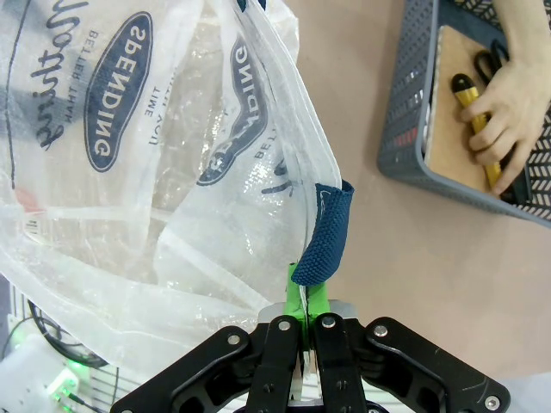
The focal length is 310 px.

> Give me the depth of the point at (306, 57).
Close to 34.0 cm.
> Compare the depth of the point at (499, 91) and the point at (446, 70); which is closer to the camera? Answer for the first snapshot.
The point at (499, 91) is in front.
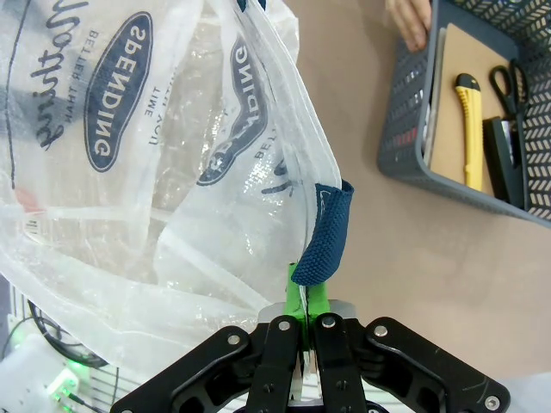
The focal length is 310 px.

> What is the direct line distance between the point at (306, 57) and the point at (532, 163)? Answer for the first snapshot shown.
Close to 32.7 cm.
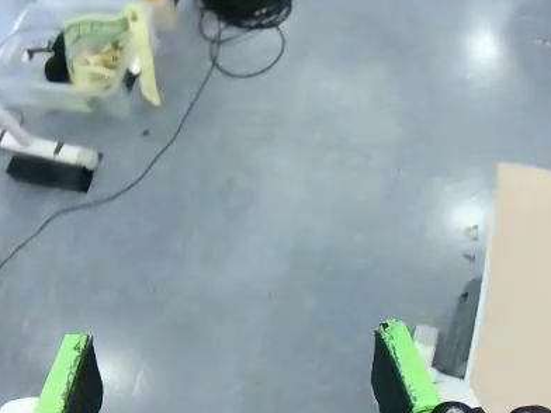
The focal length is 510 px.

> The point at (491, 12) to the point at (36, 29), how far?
Around 169.6 cm, point to point.
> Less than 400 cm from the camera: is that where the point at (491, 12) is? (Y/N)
Y
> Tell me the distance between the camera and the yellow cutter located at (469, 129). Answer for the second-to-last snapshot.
Its depth is about 33.9 cm.
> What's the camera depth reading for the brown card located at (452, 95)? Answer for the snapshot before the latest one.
I'd say 34.5 cm.
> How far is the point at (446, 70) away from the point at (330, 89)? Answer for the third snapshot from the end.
They're about 17.1 cm apart.
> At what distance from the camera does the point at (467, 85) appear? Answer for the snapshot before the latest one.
Maybe 33.3 cm.
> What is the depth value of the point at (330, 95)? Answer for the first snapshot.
I'd say 34.4 cm.
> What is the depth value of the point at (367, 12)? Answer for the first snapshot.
That's 33.6 cm.
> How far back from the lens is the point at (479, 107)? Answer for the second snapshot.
It's about 33.5 cm away.
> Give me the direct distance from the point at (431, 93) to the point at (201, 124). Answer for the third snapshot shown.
The distance is about 70.8 cm.
